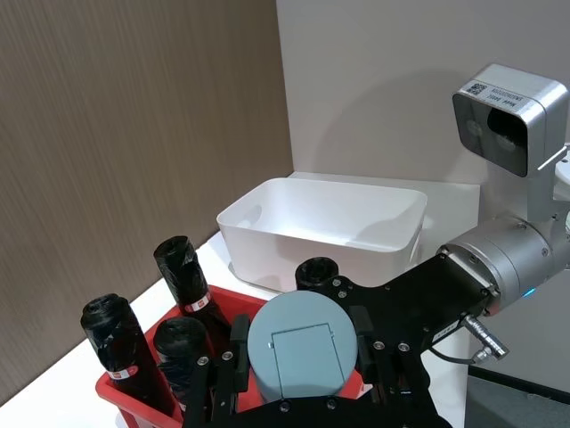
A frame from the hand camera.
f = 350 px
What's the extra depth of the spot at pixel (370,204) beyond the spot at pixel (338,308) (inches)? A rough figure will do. 18 inches.
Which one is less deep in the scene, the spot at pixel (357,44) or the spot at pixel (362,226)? The spot at pixel (362,226).
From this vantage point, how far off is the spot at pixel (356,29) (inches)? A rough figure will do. 32 inches.
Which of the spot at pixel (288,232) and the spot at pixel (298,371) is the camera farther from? The spot at pixel (288,232).
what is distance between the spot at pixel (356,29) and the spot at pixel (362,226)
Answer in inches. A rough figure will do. 19 inches.
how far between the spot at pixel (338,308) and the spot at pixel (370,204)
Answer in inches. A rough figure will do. 19 inches.
